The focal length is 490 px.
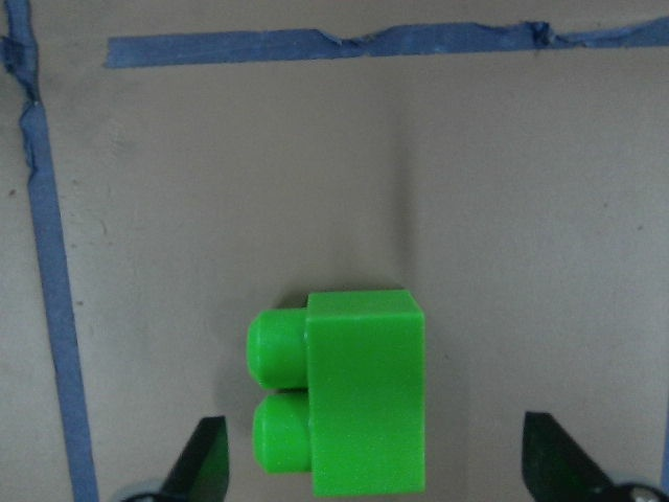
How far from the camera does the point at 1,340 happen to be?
0.600 ft

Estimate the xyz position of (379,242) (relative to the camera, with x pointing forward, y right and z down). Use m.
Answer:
(0.180, 0.016, -0.003)

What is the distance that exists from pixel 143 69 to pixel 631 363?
8.37 inches

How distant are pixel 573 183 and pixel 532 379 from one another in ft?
0.25

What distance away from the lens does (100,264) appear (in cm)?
17.9

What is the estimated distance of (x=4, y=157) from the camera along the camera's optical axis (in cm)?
17.1

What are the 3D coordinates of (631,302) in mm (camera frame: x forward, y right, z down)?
(186, 113, 20)

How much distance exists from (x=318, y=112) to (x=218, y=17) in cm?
4.6

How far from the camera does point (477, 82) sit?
17.1 centimetres

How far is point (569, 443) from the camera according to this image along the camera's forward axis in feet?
0.41

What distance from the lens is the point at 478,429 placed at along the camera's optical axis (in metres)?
0.19

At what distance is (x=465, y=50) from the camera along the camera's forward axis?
0.554 feet

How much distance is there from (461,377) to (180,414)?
11.1 cm

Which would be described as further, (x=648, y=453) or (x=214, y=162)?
(x=648, y=453)

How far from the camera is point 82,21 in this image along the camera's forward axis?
164 millimetres

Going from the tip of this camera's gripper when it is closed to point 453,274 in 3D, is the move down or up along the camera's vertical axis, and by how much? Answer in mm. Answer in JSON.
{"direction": "up", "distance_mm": 49}

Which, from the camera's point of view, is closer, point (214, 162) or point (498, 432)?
point (214, 162)

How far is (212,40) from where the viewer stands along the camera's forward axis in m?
0.17

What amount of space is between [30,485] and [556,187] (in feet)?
0.77

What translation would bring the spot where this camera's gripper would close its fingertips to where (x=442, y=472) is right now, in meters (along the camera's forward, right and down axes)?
(0.036, 0.031, 0.032)

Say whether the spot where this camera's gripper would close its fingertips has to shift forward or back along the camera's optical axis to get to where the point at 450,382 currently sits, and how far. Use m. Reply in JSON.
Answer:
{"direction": "forward", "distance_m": 0.029}

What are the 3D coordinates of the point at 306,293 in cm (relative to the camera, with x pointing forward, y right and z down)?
(18.3, -1.1, 1.6)

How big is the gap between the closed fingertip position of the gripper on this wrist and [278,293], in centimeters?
5.8

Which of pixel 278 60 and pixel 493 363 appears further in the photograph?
pixel 493 363

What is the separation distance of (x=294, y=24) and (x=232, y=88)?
0.099 ft
